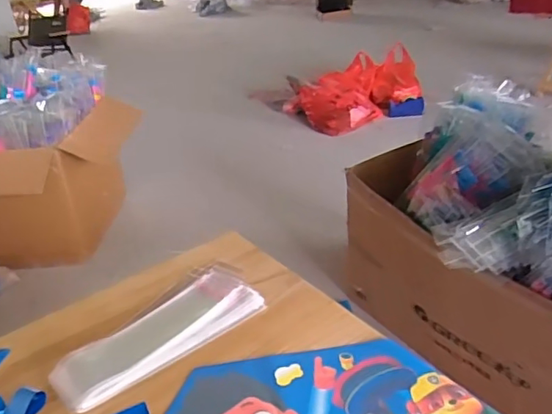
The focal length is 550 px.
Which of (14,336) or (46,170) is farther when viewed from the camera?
(46,170)

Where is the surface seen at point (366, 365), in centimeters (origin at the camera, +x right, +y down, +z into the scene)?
(14.1, 24.7, 87.0)

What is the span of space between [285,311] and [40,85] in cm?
159.9

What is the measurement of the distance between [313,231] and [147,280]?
1138 mm

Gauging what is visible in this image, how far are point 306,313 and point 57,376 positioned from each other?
42.9 centimetres

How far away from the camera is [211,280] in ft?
3.572

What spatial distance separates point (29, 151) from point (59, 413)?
1.178m

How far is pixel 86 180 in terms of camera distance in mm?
2091

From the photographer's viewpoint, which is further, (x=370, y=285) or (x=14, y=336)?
(x=370, y=285)

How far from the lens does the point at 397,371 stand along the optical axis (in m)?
0.847

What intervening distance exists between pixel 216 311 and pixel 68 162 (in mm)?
1240

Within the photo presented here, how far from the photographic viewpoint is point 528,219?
3.401ft

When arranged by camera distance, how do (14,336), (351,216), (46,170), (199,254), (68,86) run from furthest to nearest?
(68,86), (46,170), (351,216), (199,254), (14,336)

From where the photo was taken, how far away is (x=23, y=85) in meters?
2.032

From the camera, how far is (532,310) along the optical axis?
1.100 metres

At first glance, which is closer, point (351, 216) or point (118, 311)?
point (118, 311)

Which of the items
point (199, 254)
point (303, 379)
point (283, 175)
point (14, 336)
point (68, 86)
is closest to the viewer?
point (303, 379)

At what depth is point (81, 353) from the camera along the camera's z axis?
938 mm

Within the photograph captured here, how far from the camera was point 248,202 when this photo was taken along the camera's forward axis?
237.1cm

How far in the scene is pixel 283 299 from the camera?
103.2 cm

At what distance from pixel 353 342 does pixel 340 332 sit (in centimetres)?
3.0

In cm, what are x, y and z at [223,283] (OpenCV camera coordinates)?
(-10.3, 15.0, 107.8)

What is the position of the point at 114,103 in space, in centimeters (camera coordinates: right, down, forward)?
(-65.5, -41.7, 218.2)
